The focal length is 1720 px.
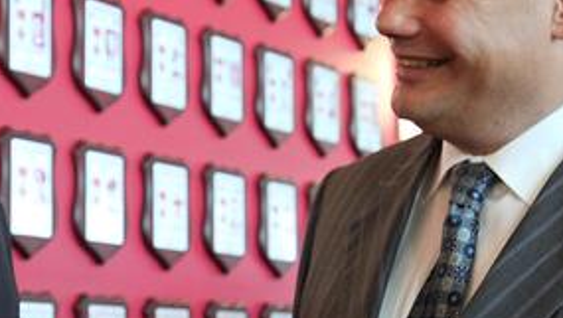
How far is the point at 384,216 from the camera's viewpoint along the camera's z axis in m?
2.15

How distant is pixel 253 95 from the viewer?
4073 mm

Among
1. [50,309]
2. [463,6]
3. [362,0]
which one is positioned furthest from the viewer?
[362,0]

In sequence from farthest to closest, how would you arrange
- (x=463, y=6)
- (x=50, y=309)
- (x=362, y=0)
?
1. (x=362, y=0)
2. (x=50, y=309)
3. (x=463, y=6)

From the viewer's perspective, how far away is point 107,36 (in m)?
3.57

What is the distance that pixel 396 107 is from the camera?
2059mm

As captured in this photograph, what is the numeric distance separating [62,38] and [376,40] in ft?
4.43

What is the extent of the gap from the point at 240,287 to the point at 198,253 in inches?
7.4

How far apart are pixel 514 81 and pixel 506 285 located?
9.9 inches

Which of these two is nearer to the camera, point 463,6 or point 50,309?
point 463,6

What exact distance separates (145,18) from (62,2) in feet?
0.86

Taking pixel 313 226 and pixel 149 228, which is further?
pixel 149 228

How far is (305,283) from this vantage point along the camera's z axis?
2.29 m

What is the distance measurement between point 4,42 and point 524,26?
1.52m

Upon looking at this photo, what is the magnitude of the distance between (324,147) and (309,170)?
0.29 ft

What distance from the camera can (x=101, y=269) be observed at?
3.54 meters

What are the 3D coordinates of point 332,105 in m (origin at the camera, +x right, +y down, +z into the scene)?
(0.13, -0.14, 4.38)

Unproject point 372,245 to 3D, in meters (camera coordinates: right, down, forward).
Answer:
(0.11, 0.11, 2.13)

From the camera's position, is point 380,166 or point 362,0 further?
point 362,0

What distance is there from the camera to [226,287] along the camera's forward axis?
3.93 metres

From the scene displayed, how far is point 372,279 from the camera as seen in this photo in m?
2.07

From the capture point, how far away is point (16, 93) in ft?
11.0

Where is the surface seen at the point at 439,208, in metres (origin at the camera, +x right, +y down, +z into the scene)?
(0.19, 0.06, 2.12)
